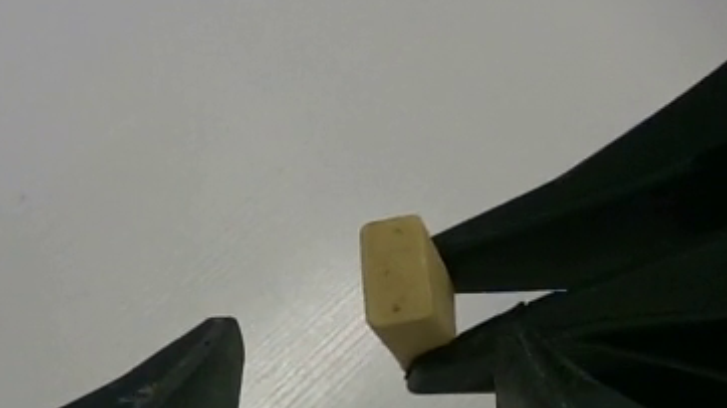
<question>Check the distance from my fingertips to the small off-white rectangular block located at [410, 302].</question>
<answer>0.4 inches</answer>
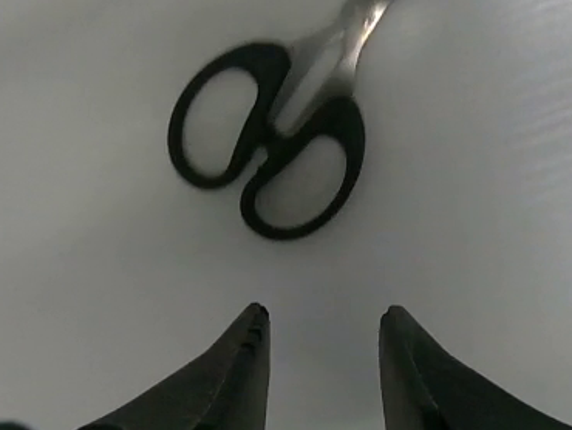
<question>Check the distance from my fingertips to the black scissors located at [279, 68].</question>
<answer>3.0 inches</answer>
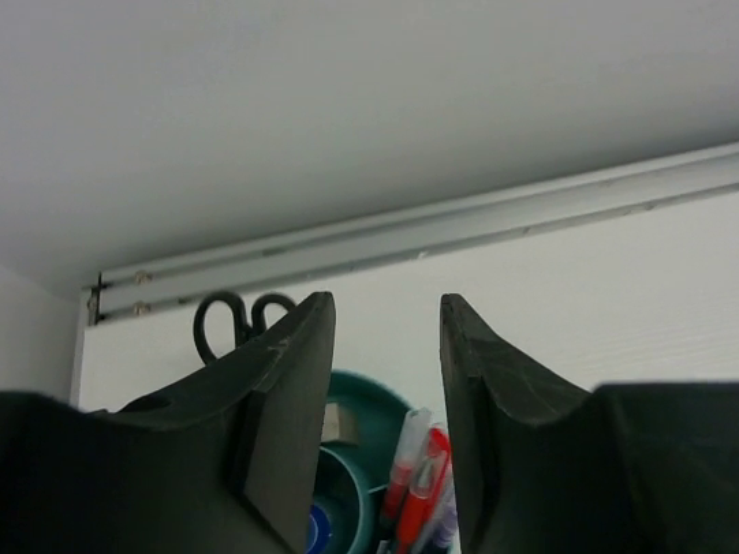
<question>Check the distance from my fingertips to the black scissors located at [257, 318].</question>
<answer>6.1 inches</answer>
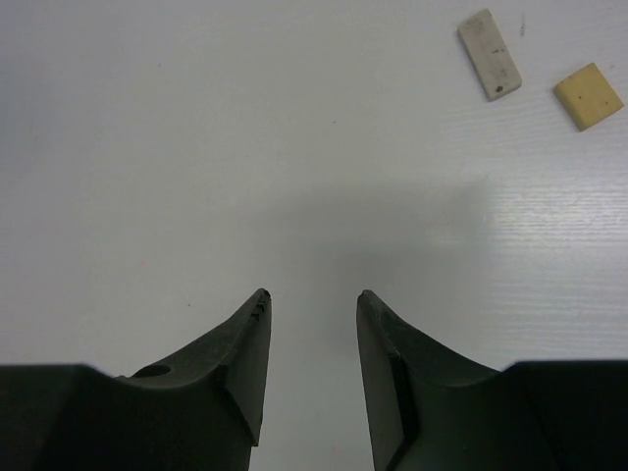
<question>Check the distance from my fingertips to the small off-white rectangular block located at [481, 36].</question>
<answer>8.3 inches</answer>
